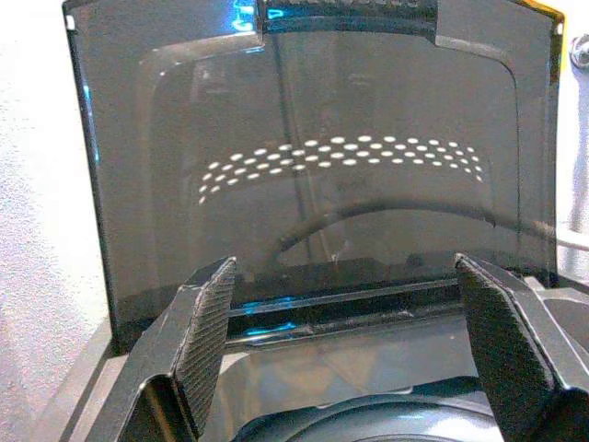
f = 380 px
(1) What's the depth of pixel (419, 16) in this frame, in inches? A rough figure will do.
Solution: About 13 inches.
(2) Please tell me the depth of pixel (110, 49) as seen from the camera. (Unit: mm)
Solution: About 305 millimetres.
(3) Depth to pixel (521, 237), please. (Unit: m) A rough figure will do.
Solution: About 0.40 metres.
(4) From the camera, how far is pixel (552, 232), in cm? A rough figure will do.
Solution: About 41 centimetres.
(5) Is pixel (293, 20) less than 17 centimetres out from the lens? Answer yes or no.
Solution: No.
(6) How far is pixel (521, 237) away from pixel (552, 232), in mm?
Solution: About 40 millimetres.
